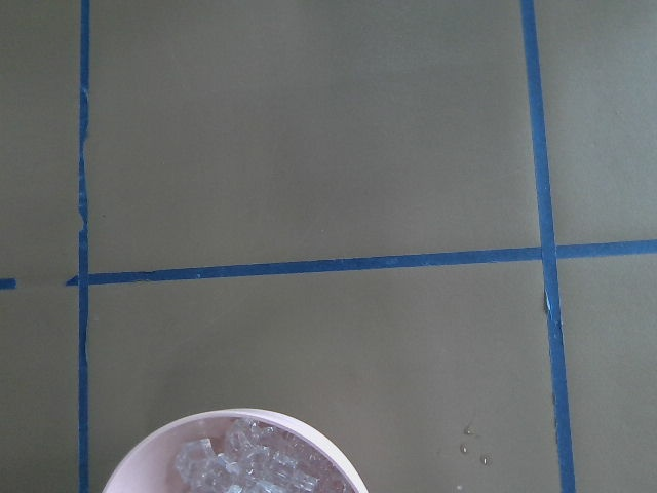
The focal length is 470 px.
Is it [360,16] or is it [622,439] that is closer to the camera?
[622,439]

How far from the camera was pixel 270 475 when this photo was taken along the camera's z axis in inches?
13.81

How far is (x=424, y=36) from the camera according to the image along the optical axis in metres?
0.399

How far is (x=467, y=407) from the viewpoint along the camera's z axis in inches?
14.60

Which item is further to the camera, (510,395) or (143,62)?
(143,62)

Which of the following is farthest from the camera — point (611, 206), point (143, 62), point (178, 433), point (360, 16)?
point (143, 62)

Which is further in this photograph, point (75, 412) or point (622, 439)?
point (75, 412)

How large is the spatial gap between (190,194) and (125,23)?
0.182m

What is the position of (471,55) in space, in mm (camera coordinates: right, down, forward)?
(117, -156, 391)

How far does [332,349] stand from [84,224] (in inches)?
10.16

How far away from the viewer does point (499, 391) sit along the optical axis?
1.207ft

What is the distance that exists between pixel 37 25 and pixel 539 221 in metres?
0.506

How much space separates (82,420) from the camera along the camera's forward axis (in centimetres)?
42.7

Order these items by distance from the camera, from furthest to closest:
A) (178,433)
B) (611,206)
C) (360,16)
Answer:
(360,16) > (611,206) > (178,433)

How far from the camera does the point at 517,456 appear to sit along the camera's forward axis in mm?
362

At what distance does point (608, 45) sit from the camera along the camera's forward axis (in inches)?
14.68

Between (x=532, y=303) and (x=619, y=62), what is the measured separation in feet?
0.661

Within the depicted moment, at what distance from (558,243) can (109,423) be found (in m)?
0.411

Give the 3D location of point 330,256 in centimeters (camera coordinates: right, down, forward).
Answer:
(0.0, 0.9, 39.9)

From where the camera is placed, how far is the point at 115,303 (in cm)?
43.0

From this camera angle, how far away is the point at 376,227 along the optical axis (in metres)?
0.394

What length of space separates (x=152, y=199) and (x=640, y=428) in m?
0.437

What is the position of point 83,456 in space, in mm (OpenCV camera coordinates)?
(-221, 190, 425)
